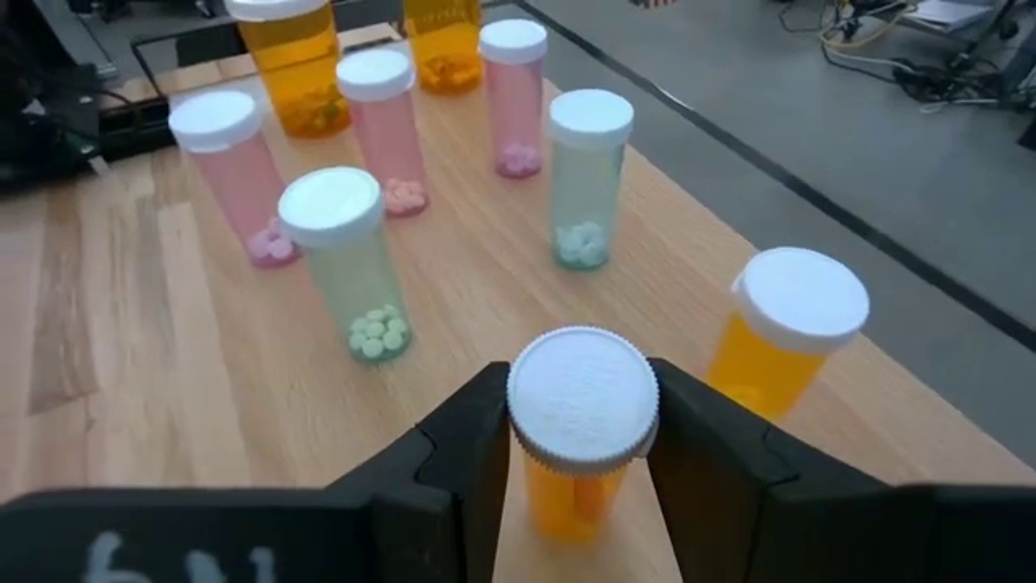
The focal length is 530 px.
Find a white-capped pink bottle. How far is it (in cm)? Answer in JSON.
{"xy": [512, 39], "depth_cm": 19.8}
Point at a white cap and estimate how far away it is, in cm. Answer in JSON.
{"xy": [580, 379], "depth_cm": 9.1}
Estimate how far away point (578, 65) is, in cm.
246.7
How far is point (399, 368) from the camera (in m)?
0.174
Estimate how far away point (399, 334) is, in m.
0.175
